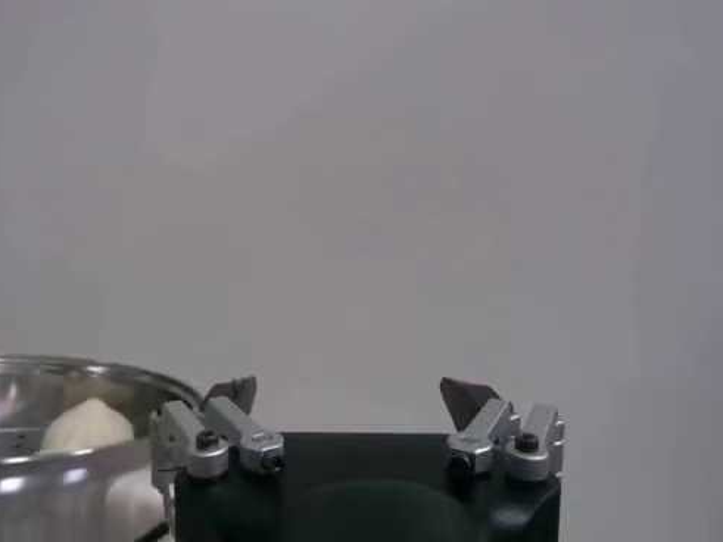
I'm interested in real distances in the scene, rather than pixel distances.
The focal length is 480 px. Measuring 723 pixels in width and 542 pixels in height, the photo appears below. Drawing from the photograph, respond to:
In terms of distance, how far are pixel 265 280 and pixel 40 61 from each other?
59.7 cm

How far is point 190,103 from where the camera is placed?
712mm

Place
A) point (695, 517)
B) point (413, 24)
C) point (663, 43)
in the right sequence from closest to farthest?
point (695, 517), point (663, 43), point (413, 24)

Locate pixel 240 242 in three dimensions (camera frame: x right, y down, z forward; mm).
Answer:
(-169, -40, 663)

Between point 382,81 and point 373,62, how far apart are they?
3.1cm

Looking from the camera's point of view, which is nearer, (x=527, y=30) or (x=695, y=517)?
(x=695, y=517)

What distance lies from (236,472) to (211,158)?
620 mm

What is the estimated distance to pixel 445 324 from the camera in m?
0.58

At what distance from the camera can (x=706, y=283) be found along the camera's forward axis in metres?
0.52

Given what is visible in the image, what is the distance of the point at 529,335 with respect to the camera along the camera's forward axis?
0.56 metres

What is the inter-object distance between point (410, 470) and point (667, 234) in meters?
0.50

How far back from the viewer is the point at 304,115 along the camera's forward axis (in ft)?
2.17

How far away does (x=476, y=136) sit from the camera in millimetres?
596

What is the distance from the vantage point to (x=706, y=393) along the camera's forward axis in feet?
1.67

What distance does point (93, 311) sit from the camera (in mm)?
716

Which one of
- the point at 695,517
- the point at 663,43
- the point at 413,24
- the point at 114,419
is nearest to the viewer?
the point at 114,419

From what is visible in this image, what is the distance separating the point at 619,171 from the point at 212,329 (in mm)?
538

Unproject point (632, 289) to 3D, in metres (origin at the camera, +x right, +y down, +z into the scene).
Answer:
(0.289, 0.020, 0.535)

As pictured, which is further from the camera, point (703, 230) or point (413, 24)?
point (413, 24)

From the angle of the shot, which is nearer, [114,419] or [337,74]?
[114,419]

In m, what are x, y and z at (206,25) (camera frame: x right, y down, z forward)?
(-0.235, -0.372, 0.715)

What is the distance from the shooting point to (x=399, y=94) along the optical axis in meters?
0.62

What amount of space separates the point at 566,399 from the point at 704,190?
26.4cm
